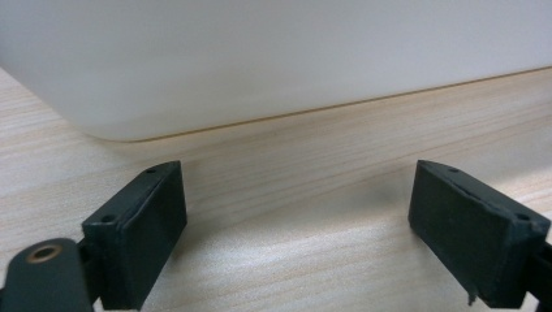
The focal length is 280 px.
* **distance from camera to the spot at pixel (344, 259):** 0.128 meters
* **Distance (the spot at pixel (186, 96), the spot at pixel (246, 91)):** 0.027 meters
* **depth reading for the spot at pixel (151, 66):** 0.104 meters
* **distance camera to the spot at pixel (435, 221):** 0.091 meters
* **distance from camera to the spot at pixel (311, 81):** 0.134 meters
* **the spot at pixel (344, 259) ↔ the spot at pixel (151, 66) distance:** 0.114 meters
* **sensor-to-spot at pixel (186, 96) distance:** 0.123 meters
